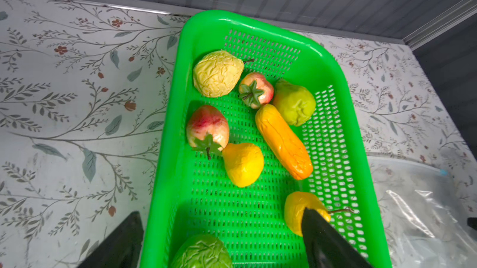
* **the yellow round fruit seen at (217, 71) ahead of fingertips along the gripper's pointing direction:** 21.9 centimeters
